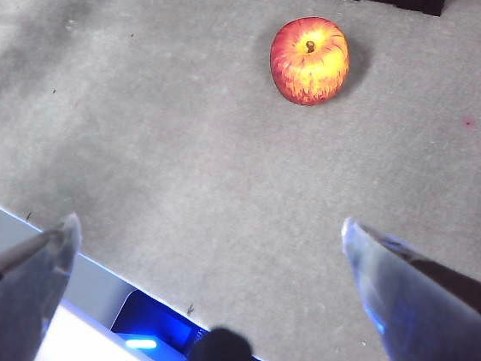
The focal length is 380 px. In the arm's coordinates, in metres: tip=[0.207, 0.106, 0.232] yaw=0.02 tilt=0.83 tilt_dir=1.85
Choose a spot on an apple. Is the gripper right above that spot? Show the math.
Apple: at (308, 50)
Going straight down, the gripper lands at: (281, 289)
Gap right in the image ≈ 0.043 m
Gap up in the image ≈ 0.191 m
Image right, in the arm's axes = (cos(yaw), sin(yaw)) = (cos(0.02), sin(0.02)) = (1.000, 0.020)
Image up, in the arm's axes = (-sin(yaw), cos(yaw)) = (-0.020, 1.000)
Move = gap right × image right + gap up × image up = 0.043 × (1.000, 0.020) + 0.191 × (-0.020, 1.000) = (0.039, 0.192) m
Goal = tip + move = (0.207, 0.106) + (0.039, 0.192) = (0.246, 0.298) m
Length of the move = √(0.039² + 0.192²) = 0.196 m
Lined up (within 0.02 m)? 0.196 ≥ 0.02, so no
